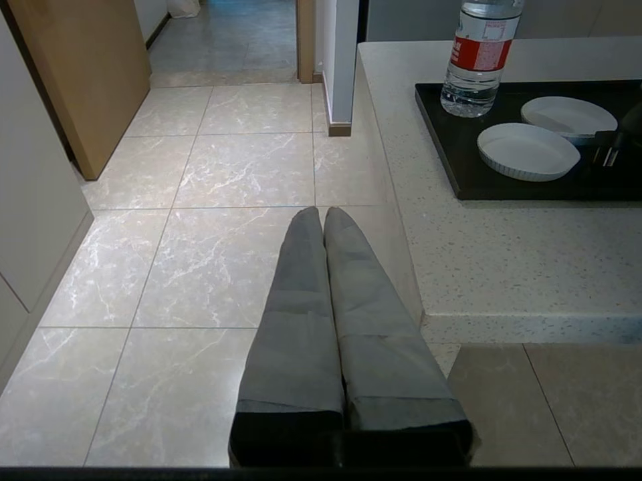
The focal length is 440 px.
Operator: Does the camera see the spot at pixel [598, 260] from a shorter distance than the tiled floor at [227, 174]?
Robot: Yes
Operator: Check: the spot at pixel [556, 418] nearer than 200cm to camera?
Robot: Yes
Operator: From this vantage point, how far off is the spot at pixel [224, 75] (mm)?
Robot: ~2978mm
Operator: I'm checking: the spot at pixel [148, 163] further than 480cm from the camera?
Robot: No
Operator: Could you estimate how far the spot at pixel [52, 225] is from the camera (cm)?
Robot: ~144.2cm
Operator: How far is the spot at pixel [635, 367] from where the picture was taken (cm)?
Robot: ~127.4cm
